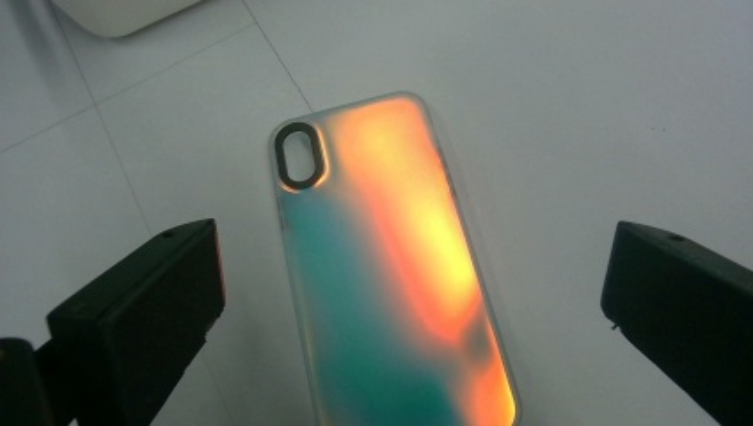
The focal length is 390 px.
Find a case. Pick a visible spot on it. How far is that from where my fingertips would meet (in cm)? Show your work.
Where the fingertips would meet: at (406, 235), depth ≈ 11.2 cm
Case: at (391, 258), depth ≈ 16.3 cm
Ahead = object depth − fingertip depth = 16.3 − 11.2 = 5.1 cm
Right of the fingertips ≈ -0.2 cm
Down from the fingertips ≈ 1.3 cm
Total distance = √(ahead² + right² + down²) = √(5.1² + (-0.2)² + 1.3²) = 5.3 cm
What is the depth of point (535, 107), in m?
0.183
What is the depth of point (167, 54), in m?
0.201
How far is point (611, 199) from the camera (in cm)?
16.8
